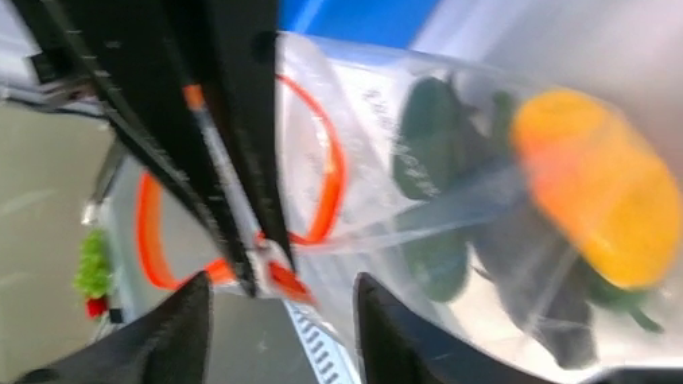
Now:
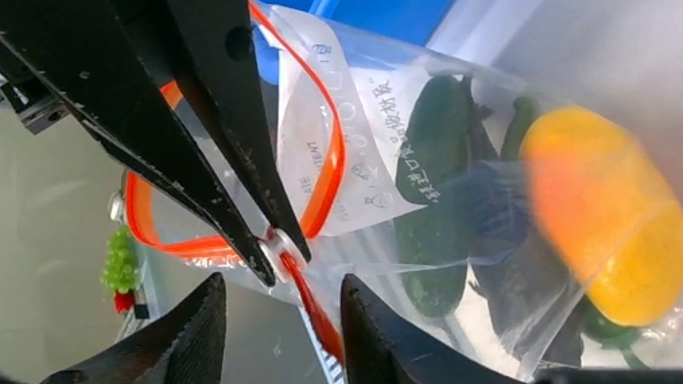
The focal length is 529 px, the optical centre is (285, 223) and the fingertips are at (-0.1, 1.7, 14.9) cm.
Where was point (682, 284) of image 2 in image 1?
out of view
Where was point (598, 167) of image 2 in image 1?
[588, 140]
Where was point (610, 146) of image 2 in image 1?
[597, 119]
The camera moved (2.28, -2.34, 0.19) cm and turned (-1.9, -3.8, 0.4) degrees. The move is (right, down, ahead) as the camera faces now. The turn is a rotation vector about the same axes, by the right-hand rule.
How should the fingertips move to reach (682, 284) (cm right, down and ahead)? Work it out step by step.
Match in image 1: out of view, so can't triangulate
Estimated depth: about 25.7 cm
Right of the camera: about 19.6 cm
Down from the camera: about 3.0 cm
Offset = (right, down, depth) - fingertips = (19.6, 3.0, 25.7) - (-0.1, 1.7, 14.9) = (19.7, 1.3, 10.8) cm
Between the fingers? no
